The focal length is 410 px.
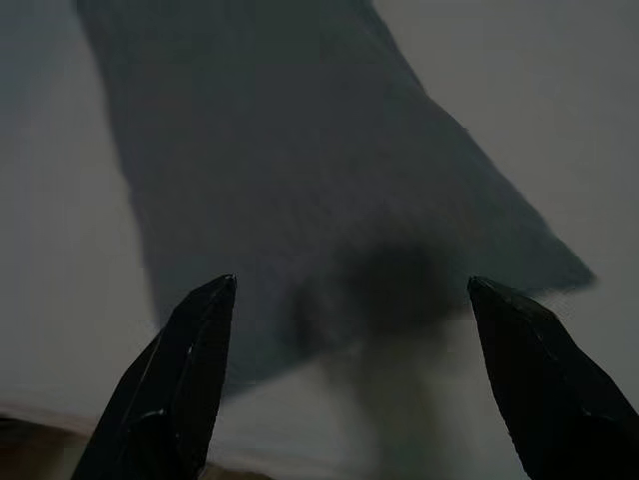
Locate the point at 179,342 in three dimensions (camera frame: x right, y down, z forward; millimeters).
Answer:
(-27, 21, 78)

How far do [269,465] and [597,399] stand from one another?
0.837 feet

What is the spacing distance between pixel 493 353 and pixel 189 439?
71 mm

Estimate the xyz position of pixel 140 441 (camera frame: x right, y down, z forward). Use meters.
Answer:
(-0.028, 0.033, 0.064)

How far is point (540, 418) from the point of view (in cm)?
7.6

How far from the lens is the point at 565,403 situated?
7.0 centimetres

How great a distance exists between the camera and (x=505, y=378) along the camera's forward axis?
0.090m

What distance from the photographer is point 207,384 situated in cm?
8.3

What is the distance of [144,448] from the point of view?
65mm

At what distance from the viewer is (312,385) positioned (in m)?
0.272

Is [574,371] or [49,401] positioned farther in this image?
[49,401]

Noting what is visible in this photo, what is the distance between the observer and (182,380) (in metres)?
0.070

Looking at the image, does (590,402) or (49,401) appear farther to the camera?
(49,401)

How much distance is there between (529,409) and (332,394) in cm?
20.6

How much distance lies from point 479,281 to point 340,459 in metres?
0.210

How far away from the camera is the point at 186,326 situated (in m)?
0.082

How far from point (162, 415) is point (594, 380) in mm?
73

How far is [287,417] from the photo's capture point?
0.274 meters

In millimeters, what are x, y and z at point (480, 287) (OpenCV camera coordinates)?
(42, 14, 105)
